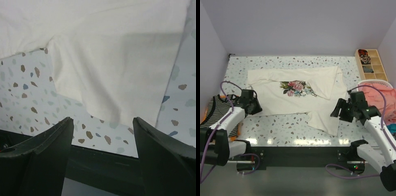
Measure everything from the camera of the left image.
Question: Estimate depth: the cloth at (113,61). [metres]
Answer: approximately 0.230 m

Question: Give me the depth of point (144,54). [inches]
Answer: approximately 8.1 in

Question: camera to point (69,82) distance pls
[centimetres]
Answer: approximately 28.3 cm

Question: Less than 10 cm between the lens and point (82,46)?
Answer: no

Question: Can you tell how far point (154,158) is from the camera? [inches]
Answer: approximately 3.4 in

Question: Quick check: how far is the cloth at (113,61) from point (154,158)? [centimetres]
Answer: approximately 16.7 cm

